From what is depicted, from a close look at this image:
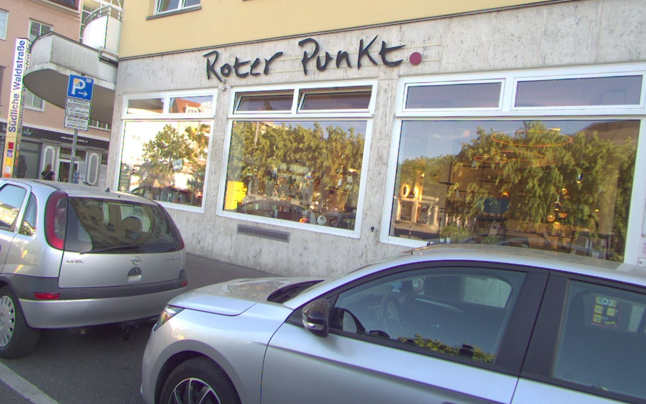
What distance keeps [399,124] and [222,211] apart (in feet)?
13.1

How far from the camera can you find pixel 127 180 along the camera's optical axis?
10.2m

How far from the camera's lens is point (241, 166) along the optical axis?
8.63 meters

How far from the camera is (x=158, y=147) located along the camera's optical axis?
1099 cm

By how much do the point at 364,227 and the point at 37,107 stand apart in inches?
992

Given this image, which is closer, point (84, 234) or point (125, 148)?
point (84, 234)

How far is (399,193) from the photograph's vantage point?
668 cm

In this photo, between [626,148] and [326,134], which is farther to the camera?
[326,134]

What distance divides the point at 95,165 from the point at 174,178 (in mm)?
19215

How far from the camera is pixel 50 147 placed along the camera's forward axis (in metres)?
23.6

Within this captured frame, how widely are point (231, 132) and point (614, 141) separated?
8.08 meters

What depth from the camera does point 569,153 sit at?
1228 cm

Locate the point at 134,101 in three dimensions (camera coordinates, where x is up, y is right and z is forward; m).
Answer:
(2.51, -4.91, 10.20)

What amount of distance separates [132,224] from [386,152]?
13.4 feet

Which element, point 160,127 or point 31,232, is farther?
point 160,127

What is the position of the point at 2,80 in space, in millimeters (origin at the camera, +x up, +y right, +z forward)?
(6643, -18160, 21998)

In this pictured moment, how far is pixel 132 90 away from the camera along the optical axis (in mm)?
9769

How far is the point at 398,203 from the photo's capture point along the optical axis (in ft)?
22.0

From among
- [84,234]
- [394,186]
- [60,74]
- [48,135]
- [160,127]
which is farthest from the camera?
[48,135]

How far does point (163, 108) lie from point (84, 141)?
17131 mm

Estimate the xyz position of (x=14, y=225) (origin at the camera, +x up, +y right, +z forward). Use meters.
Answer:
(-0.20, -2.75, 3.43)

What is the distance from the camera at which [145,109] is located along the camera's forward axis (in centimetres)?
1055

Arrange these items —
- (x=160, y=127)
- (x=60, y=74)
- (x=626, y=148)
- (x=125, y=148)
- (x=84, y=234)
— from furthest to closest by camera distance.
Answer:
(x=160, y=127) > (x=125, y=148) > (x=60, y=74) > (x=626, y=148) > (x=84, y=234)
